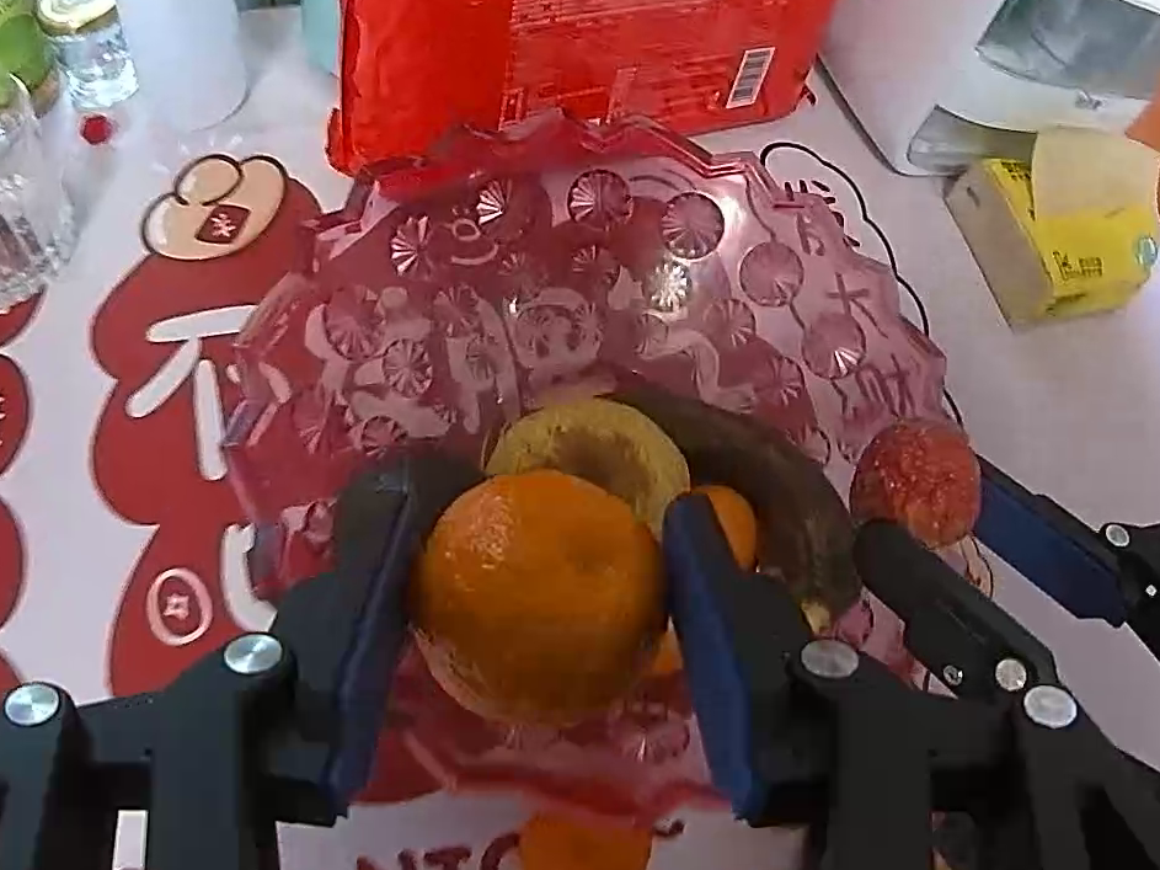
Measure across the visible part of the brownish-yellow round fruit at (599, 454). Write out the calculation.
Actual size ≈ 6.5 cm
Edge pixels: (511, 423), (689, 487)
Apparent size = sqrt((689 - 511)^2 + (487 - 423)^2) = 189 px
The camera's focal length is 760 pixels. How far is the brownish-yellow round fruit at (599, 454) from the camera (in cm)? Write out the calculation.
Distance = focal length * actual size / apparent size = 760 * 6.5 / 189 = 26.1 cm
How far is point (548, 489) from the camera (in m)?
0.11
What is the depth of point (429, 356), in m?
0.31
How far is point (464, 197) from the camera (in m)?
0.31
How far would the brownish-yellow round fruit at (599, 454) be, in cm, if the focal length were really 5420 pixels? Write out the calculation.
Distance = focal length * actual size / apparent size = 5420 * 6.5 / 189 = 186.4 cm
